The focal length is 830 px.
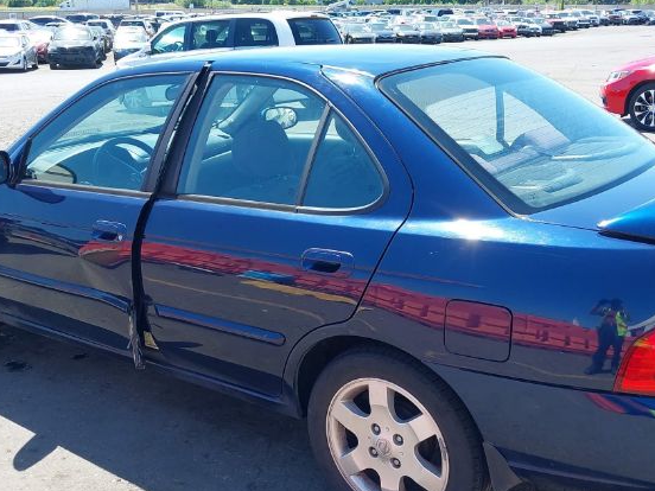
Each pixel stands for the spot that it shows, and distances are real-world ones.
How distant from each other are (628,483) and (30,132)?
3.19 m

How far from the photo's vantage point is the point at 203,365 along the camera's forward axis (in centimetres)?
344

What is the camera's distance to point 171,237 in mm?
3355

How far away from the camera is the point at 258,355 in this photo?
125 inches

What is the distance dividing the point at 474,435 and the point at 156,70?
84.2 inches

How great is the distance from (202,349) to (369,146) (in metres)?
1.12

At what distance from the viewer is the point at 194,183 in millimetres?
3432

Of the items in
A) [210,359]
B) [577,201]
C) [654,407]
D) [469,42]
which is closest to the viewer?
[654,407]

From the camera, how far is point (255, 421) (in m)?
3.90

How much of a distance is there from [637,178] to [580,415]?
110 cm

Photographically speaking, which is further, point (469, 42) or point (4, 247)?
point (469, 42)

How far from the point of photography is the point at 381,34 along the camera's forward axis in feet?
130

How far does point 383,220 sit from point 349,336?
417 millimetres

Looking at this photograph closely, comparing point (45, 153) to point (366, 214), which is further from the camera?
point (45, 153)

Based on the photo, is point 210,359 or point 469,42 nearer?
point 210,359

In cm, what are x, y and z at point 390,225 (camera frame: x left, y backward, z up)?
(-21, -276, 7)

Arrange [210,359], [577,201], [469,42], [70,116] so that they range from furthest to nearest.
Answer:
[469,42], [70,116], [210,359], [577,201]

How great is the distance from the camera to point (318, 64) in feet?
10.7

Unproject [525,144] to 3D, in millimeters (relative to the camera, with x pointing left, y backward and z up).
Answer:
(-772, -3230, 396)

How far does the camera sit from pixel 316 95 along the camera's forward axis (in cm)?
313

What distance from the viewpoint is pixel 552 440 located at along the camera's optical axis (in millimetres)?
2484

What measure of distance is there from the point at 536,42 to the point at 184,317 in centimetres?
4536

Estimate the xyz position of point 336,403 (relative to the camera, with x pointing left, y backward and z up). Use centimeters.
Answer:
(-3, -298, -57)
